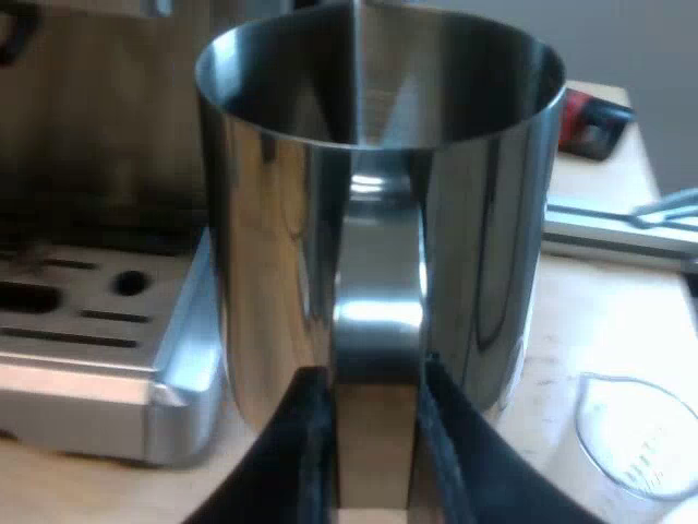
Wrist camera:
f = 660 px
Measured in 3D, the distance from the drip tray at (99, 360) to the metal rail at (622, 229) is 35.3 cm.
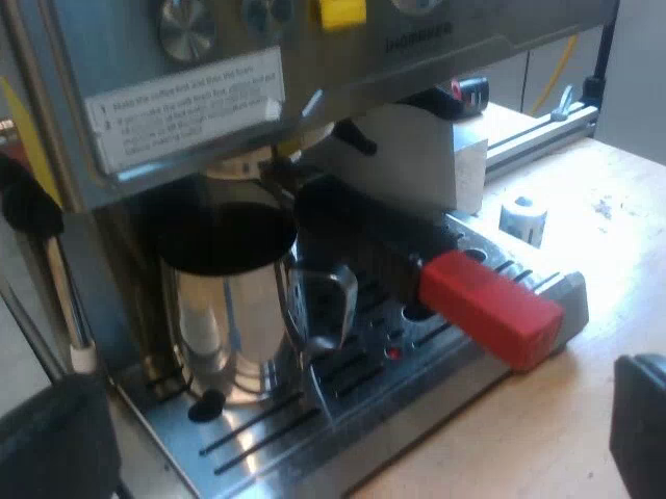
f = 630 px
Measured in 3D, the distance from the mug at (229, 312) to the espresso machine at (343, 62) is 13.9 cm.
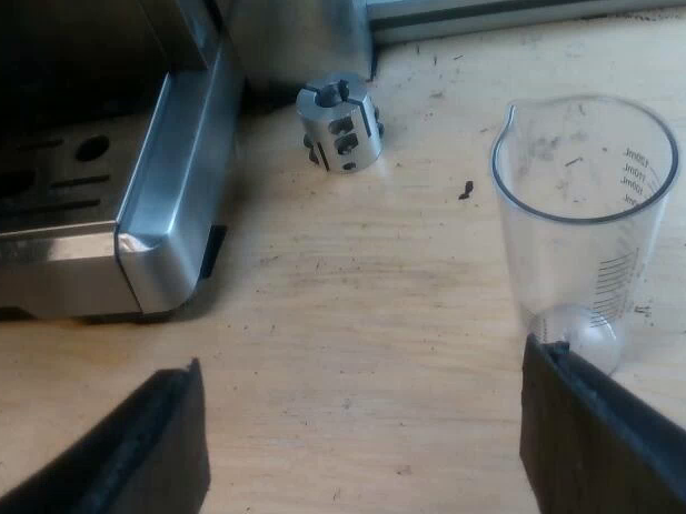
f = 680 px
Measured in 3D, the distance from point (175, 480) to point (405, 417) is 20.2 cm.
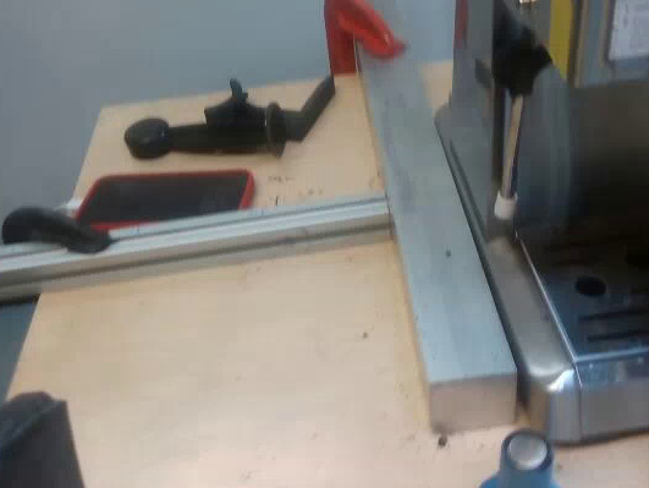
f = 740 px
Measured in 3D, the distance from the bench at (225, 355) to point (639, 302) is 27.2 cm.
